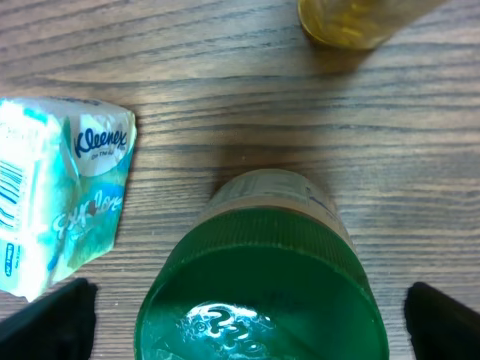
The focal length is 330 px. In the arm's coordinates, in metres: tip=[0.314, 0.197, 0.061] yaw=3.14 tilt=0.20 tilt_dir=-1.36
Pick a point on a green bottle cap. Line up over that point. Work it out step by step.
Green bottle cap: at (262, 294)
Going straight down, the gripper lands at: (258, 297)
Offset right in the picture ~ 0.002 m
Offset up in the picture ~ 0.012 m
Picture right, in the arm's axes = (cos(yaw), sin(yaw)) = (cos(3.14), sin(3.14)) = (-1.000, 0.002)
Picture up, in the arm's axes = (-sin(yaw), cos(yaw)) = (-0.002, -1.000)
Move = offset right * picture right + offset up * picture up = 0.002 * (-1.000, 0.002) + 0.012 * (-0.002, -1.000) = (-0.002, -0.012) m
Target = tip + move = (0.314, 0.197) + (-0.002, -0.012) = (0.312, 0.185) m
Distance to move = sqrt((-0.002)**2 + (-0.012)**2) = 0.012 m
Lined up before the move (within 0.02 m)? 0.012 < 0.02, so yes
